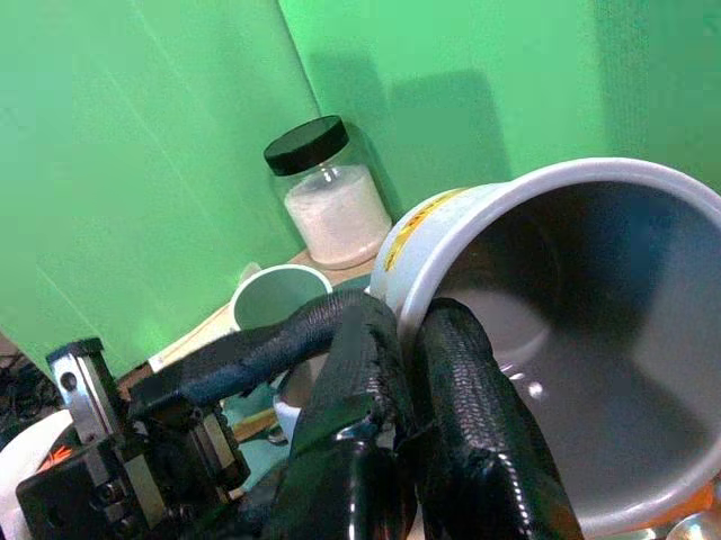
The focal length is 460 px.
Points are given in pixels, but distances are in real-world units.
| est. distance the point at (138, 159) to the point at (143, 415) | 438 mm |
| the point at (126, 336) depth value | 532 mm |
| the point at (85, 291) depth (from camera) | 499 mm |
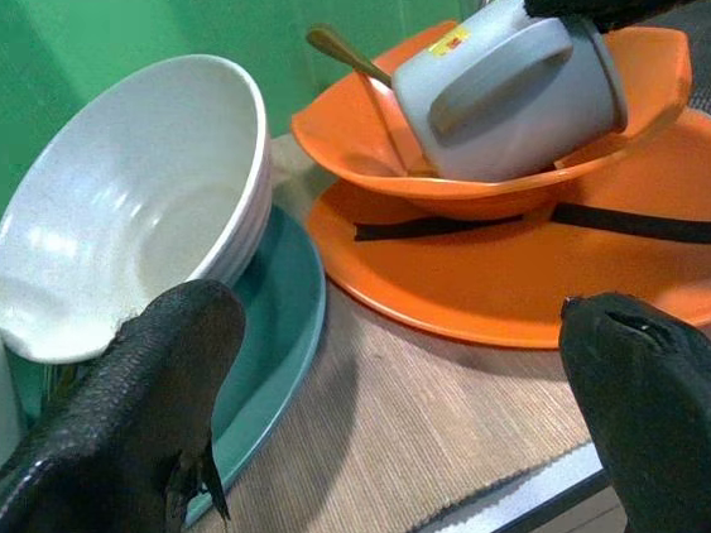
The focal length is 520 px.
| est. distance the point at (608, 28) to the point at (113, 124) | 236 mm |
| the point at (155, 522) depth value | 69 mm |
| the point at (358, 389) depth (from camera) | 202 mm |
